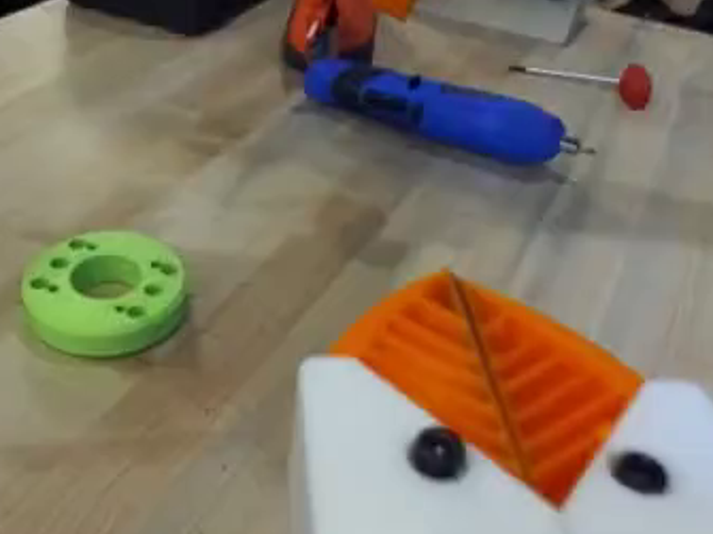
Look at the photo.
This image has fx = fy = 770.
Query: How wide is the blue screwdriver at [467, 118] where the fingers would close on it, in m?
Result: 0.04 meters
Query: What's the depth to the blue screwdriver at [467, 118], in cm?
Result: 57 centimeters
